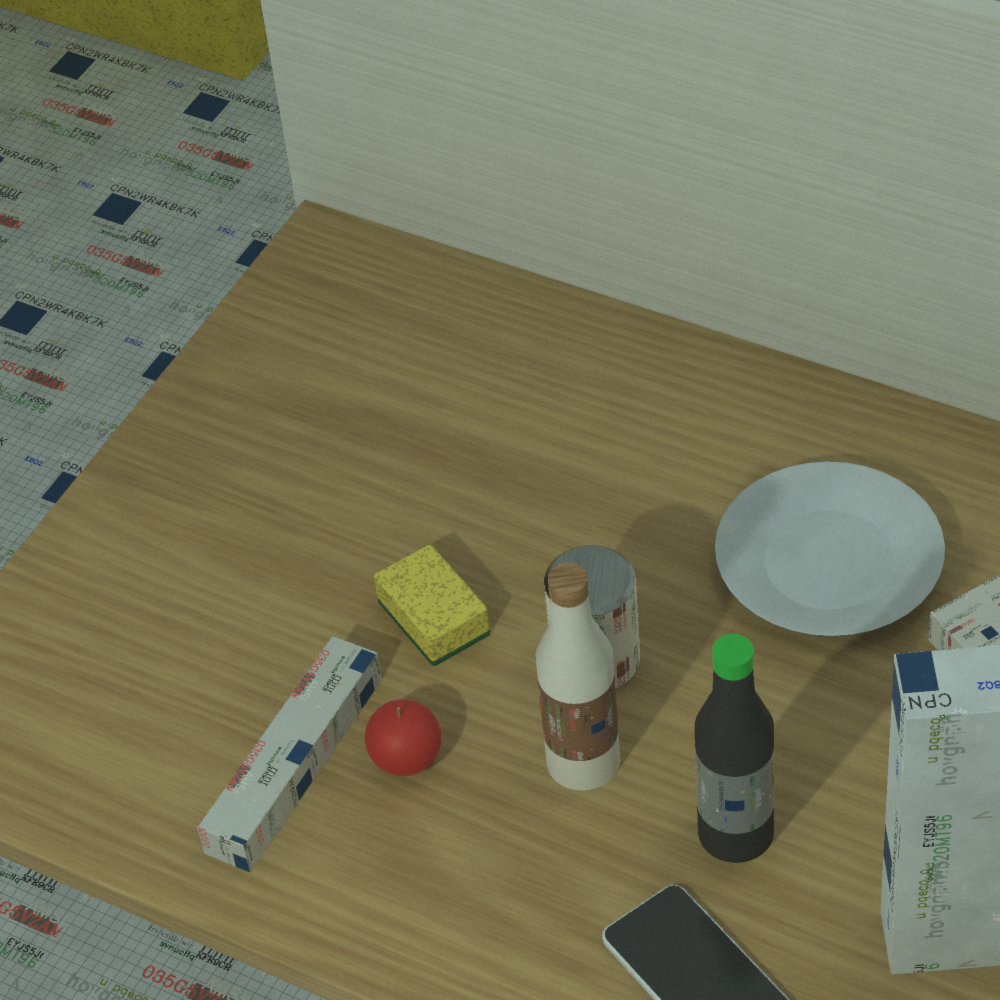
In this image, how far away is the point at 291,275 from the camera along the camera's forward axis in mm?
2653

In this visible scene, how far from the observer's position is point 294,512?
2.452m

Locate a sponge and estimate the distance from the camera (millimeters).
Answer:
(432, 605), 2322 millimeters

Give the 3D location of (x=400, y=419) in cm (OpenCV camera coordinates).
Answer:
(-9.0, -7.3, 251.7)

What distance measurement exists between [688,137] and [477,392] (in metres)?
0.312

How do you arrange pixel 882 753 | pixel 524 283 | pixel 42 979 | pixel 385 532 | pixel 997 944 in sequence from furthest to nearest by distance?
pixel 42 979
pixel 524 283
pixel 385 532
pixel 882 753
pixel 997 944

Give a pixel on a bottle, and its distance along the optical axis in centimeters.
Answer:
(734,758), 207.2 centimeters

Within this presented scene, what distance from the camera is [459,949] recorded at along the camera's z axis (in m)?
2.141

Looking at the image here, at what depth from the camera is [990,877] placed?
6.580ft

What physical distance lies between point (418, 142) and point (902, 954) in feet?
3.018

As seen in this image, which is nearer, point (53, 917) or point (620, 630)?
point (620, 630)

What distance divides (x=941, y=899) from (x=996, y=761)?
0.554 ft

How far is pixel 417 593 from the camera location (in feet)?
7.649

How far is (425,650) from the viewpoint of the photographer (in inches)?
91.38

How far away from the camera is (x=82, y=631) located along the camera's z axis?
2.379 m

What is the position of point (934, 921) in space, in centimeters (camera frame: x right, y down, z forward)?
(32.0, 31.0, 204.5)

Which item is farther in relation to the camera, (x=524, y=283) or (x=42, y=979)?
(x=42, y=979)

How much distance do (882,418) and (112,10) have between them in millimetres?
1893

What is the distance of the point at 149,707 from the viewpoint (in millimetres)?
2320
